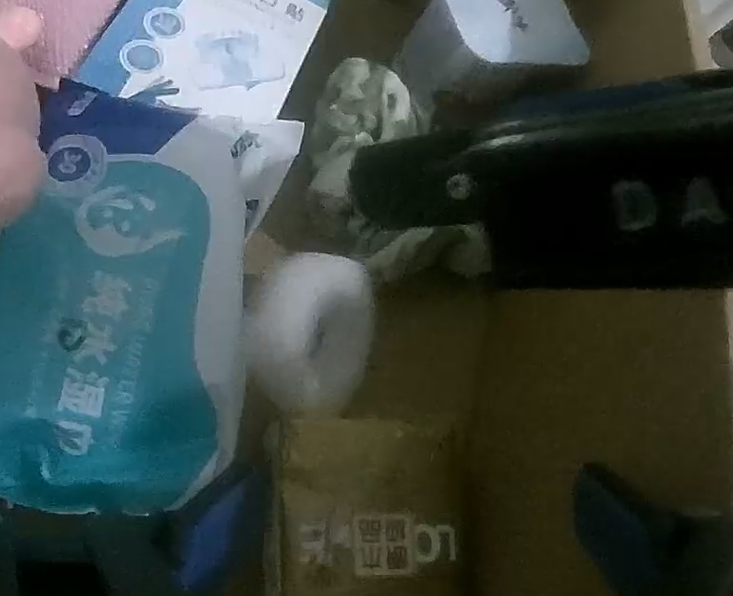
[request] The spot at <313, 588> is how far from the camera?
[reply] Its depth is about 17.8 cm.
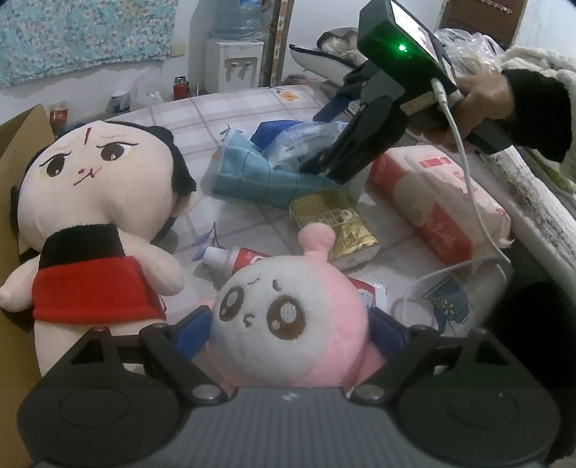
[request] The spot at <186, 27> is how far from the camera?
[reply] Its depth is about 124.2 cm.
